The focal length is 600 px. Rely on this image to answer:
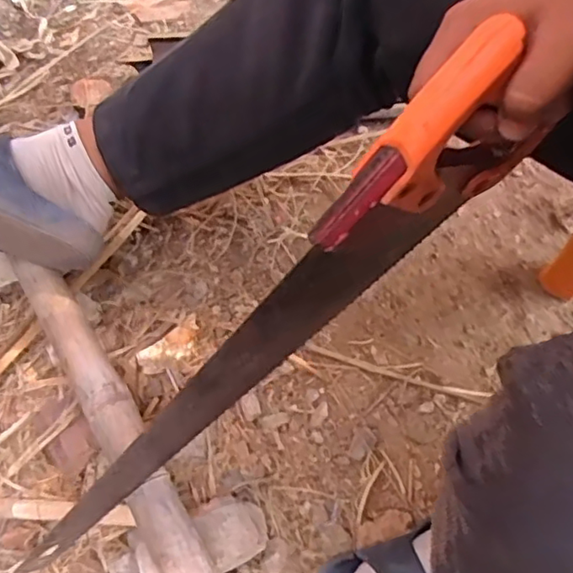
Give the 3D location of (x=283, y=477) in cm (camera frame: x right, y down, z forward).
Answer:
(-0.6, 17.8, 58.0)

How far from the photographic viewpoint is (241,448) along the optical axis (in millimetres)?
584

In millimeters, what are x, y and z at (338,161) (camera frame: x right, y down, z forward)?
(66, -169, 801)

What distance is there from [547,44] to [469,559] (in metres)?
0.23

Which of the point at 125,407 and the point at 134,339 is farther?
the point at 134,339

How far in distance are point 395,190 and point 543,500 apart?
18.6 cm

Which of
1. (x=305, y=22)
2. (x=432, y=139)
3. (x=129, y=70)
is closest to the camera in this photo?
(x=432, y=139)

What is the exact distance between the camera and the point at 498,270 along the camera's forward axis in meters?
0.73

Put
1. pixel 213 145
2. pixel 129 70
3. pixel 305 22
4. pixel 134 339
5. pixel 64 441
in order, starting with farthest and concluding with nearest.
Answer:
pixel 129 70
pixel 134 339
pixel 64 441
pixel 213 145
pixel 305 22

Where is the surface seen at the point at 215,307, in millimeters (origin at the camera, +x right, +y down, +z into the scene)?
(-82, 22, 674)

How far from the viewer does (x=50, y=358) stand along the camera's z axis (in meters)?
0.62

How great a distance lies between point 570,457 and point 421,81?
0.21 meters

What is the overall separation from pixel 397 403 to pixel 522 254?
24.4cm

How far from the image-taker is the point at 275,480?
0.58m

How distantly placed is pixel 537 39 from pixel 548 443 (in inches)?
7.97

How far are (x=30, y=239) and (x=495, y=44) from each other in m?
0.41

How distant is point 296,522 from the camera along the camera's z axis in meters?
0.56

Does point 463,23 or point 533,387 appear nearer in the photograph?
point 533,387

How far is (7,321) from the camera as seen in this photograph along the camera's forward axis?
65.4cm

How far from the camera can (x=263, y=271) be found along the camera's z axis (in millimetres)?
712

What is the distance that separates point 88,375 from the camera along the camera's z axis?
0.52m

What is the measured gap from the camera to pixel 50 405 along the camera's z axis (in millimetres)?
591

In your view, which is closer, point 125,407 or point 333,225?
point 333,225
